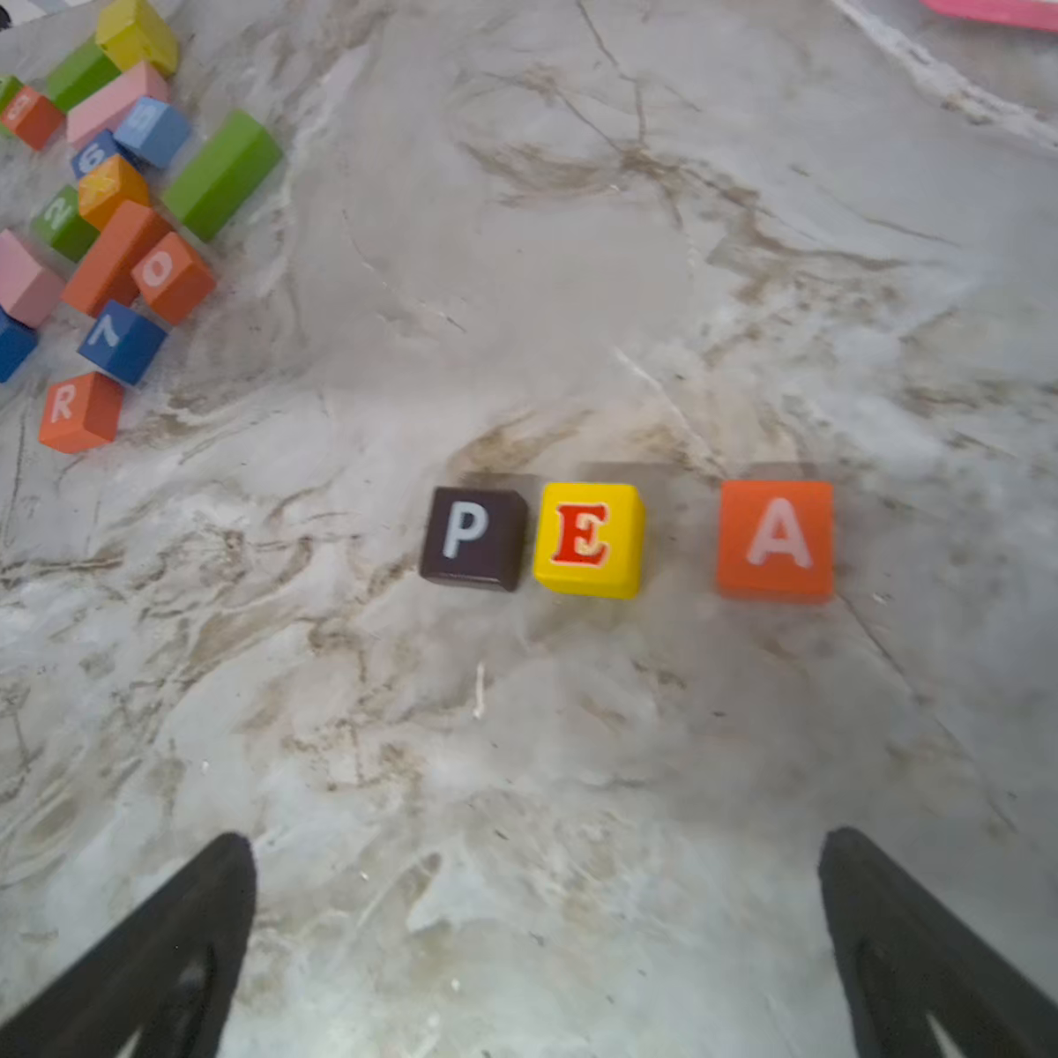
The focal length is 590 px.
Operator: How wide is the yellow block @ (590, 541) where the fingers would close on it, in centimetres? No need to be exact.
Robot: 3
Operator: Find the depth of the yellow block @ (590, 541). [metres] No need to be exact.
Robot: 0.17
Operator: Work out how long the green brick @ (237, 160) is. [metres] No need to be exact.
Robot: 0.06
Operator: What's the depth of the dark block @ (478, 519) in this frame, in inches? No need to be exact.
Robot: 8
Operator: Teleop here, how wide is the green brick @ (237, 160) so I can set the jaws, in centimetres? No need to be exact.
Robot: 3
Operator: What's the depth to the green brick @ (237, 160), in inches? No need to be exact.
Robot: 11
